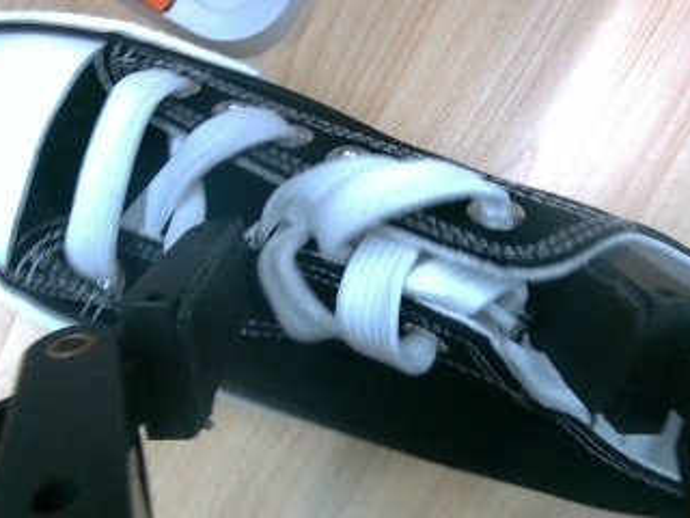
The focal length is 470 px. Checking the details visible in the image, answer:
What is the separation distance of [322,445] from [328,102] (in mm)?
112

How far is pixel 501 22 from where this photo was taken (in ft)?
0.50

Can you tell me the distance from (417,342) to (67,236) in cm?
8.6

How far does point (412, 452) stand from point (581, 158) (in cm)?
10.9

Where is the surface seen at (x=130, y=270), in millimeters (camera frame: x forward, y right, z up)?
(118, -54, -3)

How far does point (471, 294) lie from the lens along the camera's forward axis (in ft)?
0.32

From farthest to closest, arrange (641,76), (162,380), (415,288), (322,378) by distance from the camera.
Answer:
(641,76) > (322,378) > (415,288) > (162,380)

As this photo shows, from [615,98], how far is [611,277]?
0.322 feet

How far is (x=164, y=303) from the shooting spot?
0.07 meters

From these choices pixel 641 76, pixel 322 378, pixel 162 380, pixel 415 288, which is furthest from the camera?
pixel 641 76

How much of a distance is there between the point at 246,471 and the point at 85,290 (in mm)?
77

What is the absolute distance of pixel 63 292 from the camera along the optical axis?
4.76 inches

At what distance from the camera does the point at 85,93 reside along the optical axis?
12.8 cm

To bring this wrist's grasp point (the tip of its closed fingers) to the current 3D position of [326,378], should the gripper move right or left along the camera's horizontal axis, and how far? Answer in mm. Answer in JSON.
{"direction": "left", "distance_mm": 18}

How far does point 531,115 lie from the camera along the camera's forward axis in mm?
152

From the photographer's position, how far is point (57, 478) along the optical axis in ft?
0.16

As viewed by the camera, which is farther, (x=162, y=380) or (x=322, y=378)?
(x=322, y=378)

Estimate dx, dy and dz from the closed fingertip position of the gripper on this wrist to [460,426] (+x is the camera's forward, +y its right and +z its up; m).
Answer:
(0.018, 0.019, -0.040)

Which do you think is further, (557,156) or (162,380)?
(557,156)

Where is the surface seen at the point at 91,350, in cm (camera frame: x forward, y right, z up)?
(6.8, -3.7, -1.3)

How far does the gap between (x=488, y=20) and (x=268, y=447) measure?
0.518 feet

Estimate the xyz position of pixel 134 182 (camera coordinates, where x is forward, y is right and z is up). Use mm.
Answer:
(115, -51, 19)

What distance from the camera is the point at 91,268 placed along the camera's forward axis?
0.373ft

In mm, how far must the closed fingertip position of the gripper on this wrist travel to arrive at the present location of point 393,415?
48

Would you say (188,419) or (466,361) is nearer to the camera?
(188,419)

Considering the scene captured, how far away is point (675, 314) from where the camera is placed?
71mm

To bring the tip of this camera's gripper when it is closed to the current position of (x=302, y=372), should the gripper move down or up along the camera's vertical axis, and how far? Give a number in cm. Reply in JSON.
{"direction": "down", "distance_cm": 2.4}
